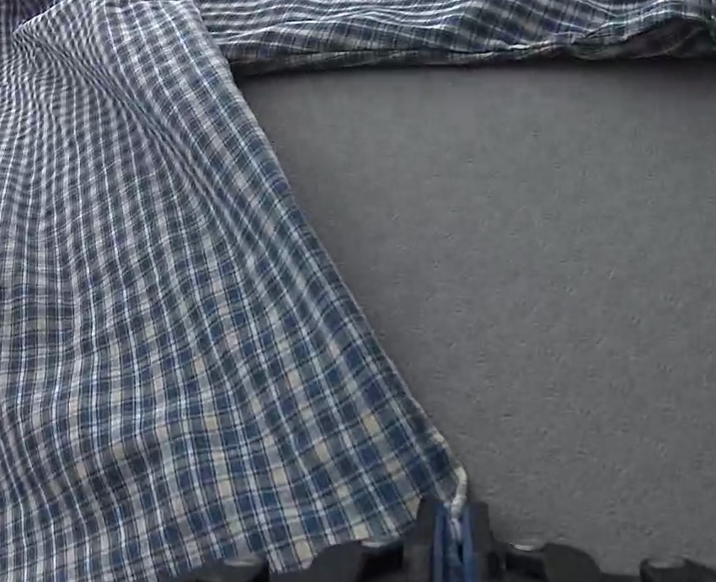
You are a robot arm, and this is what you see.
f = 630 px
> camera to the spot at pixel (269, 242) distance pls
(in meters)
0.226 m.
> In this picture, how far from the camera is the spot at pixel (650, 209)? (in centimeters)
19.6 cm.
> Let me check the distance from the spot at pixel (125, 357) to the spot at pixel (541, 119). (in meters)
0.187 m.
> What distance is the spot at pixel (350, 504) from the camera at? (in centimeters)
16.6 cm.
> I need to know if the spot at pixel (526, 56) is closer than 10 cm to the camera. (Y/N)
N.
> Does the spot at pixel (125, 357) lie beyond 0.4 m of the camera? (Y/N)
N.
